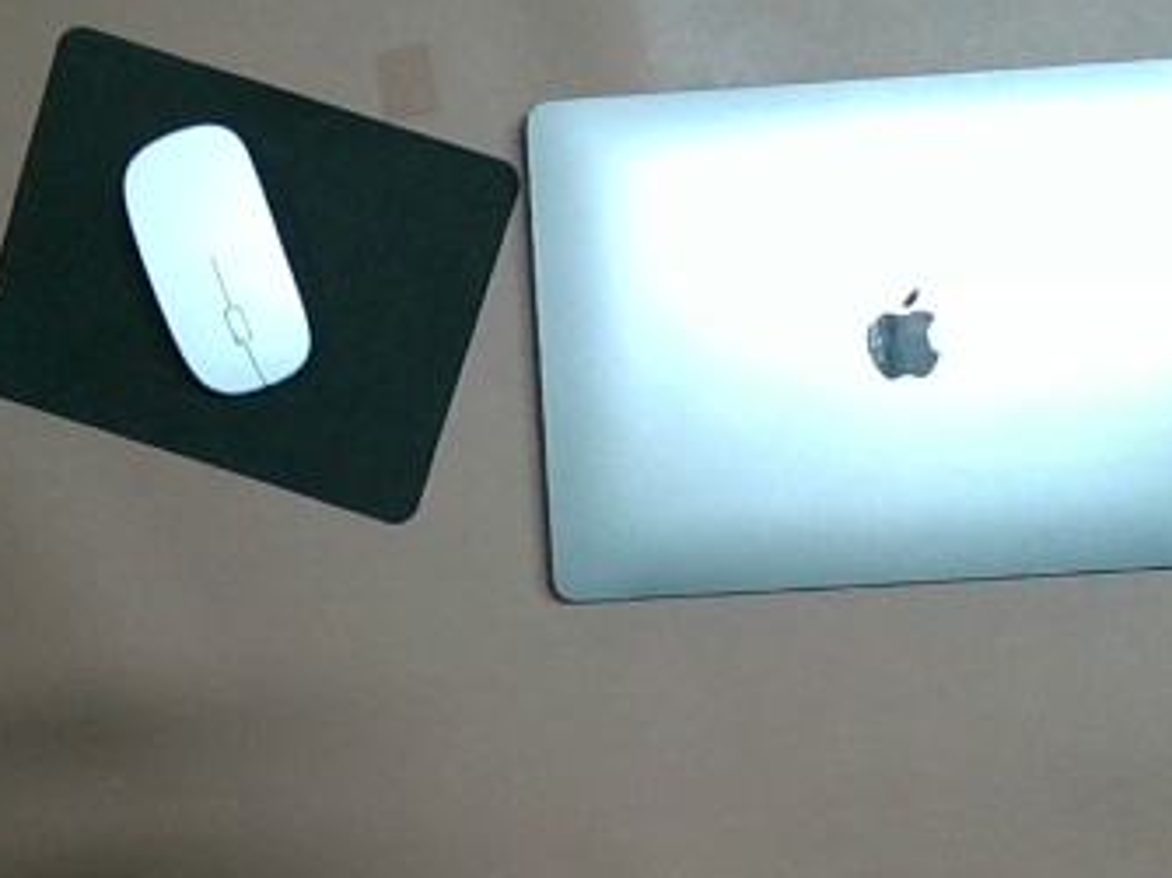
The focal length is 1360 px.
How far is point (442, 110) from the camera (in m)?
0.576
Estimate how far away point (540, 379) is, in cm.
58.5
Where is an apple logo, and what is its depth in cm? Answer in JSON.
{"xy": [900, 344], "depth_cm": 57.3}
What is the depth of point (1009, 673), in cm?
59.4
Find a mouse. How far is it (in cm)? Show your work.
Position in the image: (201, 218)
Endpoints: (171, 135), (261, 389)
Apparent size = sqrt((261 - 171)^2 + (389 - 135)^2) = 269 px
True size ≈ 11.2 cm
Distance = focal length * true size / apparent size = 1360 * 11.2 / 269 = 56.6 cm
